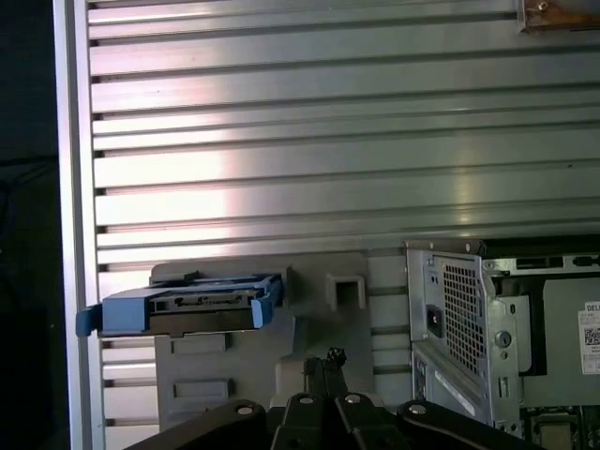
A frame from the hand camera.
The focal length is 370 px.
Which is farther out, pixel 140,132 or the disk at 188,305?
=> Pixel 140,132 is further.
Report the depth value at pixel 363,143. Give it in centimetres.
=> 38.1 centimetres.
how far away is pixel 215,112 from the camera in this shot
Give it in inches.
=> The camera is 15.1 inches from pixel 215,112.
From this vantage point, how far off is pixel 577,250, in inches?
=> About 8.2 inches from the camera.
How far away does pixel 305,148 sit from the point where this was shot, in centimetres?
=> The depth is 38.2 centimetres.
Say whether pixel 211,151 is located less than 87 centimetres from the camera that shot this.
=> yes
